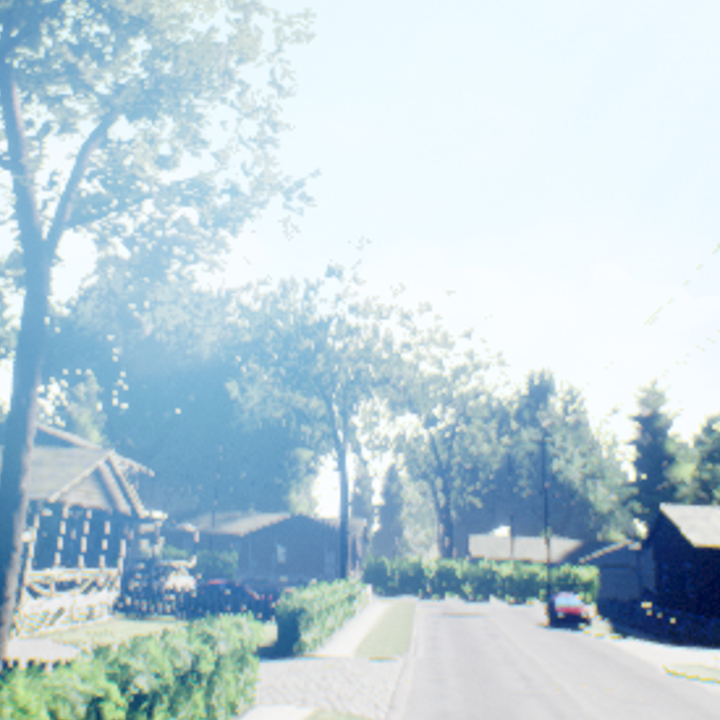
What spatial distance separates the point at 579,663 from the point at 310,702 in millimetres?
15361

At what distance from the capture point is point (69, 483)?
3316 cm

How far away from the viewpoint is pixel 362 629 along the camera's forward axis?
41.4 m

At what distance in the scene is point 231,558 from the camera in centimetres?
8229

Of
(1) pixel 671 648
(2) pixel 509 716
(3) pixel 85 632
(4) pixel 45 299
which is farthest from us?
(1) pixel 671 648

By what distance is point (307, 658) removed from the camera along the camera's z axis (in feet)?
99.6

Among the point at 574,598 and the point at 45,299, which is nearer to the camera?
the point at 45,299

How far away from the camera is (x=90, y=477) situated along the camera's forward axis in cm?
3679

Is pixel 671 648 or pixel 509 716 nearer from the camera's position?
pixel 509 716

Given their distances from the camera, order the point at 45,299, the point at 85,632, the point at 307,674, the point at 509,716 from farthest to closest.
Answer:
the point at 85,632
the point at 307,674
the point at 509,716
the point at 45,299

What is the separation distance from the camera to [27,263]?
1765cm

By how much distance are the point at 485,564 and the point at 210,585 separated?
39679 mm

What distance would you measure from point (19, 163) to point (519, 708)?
1746 cm

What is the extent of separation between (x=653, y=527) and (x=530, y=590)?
25023mm

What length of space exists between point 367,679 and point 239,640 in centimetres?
717

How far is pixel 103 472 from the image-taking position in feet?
126

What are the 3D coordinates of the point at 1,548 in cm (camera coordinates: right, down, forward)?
(-677, 327, 1676)

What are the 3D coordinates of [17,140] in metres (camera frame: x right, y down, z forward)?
(-7.55, -4.90, 17.54)

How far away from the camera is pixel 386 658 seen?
103 feet

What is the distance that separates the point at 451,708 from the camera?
2221cm

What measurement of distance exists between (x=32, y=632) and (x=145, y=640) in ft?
68.5

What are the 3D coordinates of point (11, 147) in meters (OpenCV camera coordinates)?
(-7.65, -4.72, 17.54)

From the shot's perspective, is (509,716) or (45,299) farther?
(509,716)
